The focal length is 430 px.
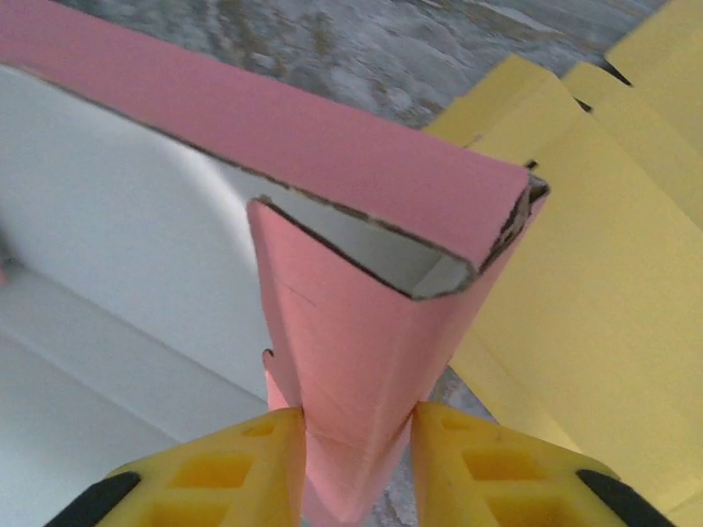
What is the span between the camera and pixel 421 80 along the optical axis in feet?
0.911

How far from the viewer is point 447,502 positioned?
0.060m

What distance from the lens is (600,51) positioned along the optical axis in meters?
0.274

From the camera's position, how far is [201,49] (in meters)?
0.285

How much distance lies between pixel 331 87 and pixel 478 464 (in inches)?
10.19

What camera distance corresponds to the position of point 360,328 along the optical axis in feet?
0.216

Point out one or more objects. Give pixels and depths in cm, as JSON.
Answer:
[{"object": "yellow sheets", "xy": [593, 276], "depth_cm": 24.2}]

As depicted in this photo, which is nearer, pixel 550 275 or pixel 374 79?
pixel 550 275

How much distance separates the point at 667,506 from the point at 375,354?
0.268 m

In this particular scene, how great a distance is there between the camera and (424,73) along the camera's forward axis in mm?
278

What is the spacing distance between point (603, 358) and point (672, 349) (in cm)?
3.7

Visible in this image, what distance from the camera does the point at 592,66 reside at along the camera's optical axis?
0.256 metres

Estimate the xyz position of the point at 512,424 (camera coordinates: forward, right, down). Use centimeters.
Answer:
(25.3, 9.5, 9.5)

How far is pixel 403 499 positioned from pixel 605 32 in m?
0.321

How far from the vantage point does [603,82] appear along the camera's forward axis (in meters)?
0.250

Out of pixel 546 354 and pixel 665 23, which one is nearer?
pixel 546 354

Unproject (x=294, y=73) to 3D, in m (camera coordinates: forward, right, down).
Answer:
(0.281, -0.038, -0.126)

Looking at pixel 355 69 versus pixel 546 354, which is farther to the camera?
pixel 355 69
